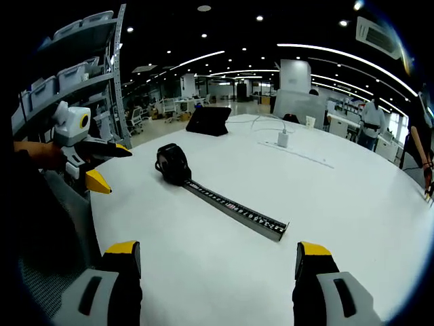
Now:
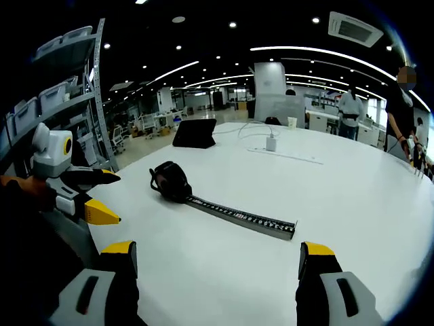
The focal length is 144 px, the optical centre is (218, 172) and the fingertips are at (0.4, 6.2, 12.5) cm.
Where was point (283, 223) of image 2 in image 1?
[275, 221]
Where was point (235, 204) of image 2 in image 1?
[231, 194]
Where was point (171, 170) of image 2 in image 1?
[173, 151]
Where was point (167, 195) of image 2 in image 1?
[166, 175]
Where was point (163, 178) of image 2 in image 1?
[165, 159]
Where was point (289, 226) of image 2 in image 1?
[280, 226]
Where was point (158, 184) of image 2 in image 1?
[160, 164]
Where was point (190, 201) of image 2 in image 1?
[188, 185]
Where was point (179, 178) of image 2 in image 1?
[179, 160]
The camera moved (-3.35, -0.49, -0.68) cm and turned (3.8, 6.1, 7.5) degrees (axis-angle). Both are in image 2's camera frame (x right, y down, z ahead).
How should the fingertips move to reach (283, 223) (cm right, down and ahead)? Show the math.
In image 1: (275, 221)
Lens distortion: too large to triangulate
Depth by eye ≈ 21.5 cm
Right of the camera ≈ 11.0 cm
Down from the camera ≈ 8.5 cm
From the fingertips = (right, down, depth) - fingertips = (11.0, 8.5, 21.5) - (0.4, 6.2, 12.5) = (10.6, 2.3, 9.0) cm
Would closing now pinch that exact spot? no
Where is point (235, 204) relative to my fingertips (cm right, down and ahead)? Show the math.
In image 1: (231, 194)
Lens distortion: small
With the camera's turn undone = (231, 194) rotated by (-3.8, -6.1, -7.5) degrees = (219, 203)
Parallax in x = 219 - 235 = -16 px
Pixels from centre = 219 - 218 = 1 px
Depth = (focal length · move right - pixels from centre · move ahead) / parallax = (144 · (-3.35) - 1 · (-0.68)) / (-16) = (-482.4 - (-0.68)) / (-16) = -481.72 / (-16) = 30.1 cm
Right of the camera = (x - centre x) · depth / focal length = (235 - 218) · 30.1 / 144 = 3.6 cm
Down from the camera = (y - centre y) · depth / focal length = (204 - 172) · 30.1 / 144 = 6.7 cm
From the fingertips = (right, down, depth) - fingertips = (3.6, 6.7, 30.1) - (0.4, 6.2, 12.5) = (3.2, 0.5, 17.6) cm
Would closing now pinch that exact spot? no
